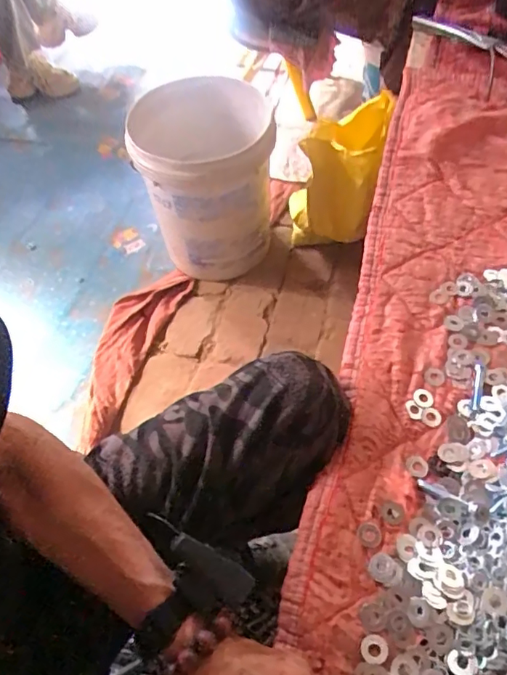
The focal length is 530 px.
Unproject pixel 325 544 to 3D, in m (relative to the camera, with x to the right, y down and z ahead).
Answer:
(0.064, 0.186, 0.474)

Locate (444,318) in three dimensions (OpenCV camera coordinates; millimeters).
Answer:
(220, -21, 607)

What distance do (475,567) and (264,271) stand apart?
2.635 ft

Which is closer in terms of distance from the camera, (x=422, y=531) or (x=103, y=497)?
(x=103, y=497)

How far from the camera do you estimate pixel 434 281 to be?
0.630 m

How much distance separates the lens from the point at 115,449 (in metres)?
0.519

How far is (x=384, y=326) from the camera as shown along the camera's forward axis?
596 millimetres

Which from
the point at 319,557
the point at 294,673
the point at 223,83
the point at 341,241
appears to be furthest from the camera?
the point at 341,241

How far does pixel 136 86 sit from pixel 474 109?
2.978 ft

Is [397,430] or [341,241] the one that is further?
[341,241]

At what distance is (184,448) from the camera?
0.493 m

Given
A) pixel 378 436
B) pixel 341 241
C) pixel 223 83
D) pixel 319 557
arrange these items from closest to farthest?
pixel 319 557
pixel 378 436
pixel 223 83
pixel 341 241

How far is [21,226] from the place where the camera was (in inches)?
47.82

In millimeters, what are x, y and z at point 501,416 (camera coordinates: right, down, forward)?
(250, 80, 532)

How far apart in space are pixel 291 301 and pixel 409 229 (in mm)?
503

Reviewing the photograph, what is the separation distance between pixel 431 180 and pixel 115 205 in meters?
0.757

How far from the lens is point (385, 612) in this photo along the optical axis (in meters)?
0.446

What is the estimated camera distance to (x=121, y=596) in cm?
40.7

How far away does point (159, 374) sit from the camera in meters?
1.061

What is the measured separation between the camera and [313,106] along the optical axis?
1.302m

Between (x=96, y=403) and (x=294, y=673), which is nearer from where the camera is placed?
(x=294, y=673)

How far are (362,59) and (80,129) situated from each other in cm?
68.3

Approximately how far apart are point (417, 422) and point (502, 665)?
0.701ft
